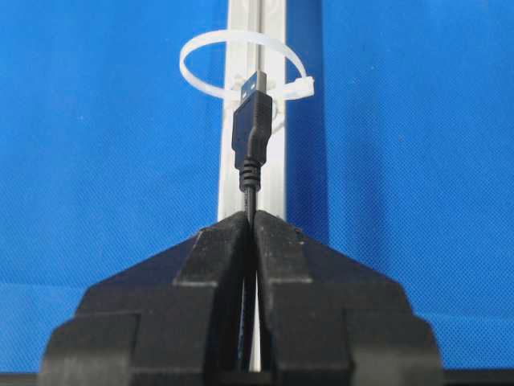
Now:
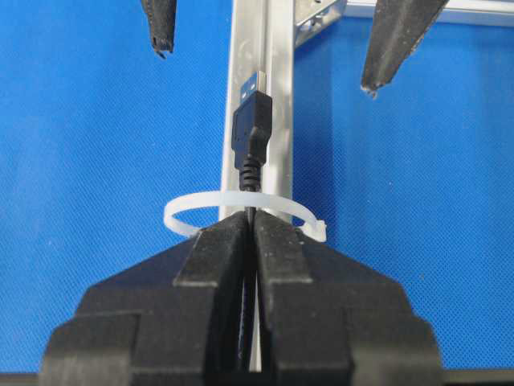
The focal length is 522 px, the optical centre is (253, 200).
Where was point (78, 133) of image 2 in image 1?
[102, 32]
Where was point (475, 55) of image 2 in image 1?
out of view
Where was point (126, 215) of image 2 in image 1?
[146, 96]
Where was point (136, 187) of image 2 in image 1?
[154, 74]
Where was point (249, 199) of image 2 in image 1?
moved
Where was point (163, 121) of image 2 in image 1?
[175, 20]
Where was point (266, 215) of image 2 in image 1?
on the gripper
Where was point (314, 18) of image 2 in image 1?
out of view
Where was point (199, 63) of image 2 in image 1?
out of view
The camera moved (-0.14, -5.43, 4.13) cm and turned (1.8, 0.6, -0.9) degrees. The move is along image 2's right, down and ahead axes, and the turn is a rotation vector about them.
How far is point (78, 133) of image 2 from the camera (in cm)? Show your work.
In image 1: (102, 32)
Lens distortion: small
With the camera's turn undone = (102, 32) rotated by (-1.8, -0.6, 0.9) degrees = (100, 47)
Shift in y = 47 - 133 = -86 px
Pixels from centre = 47 - 200 = -153 px
Depth = (focal length * move down - pixels from centre * move ahead) / shift = (522 * (-5.43) - (-153) * 4.13) / (-86) = (-2834.46 - (-631.89)) / (-86) = -2202.57 / (-86) = 25.6 cm
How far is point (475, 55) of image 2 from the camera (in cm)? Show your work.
In image 1: out of view, so can't triangulate
Depth by eye ≈ 28.0 cm
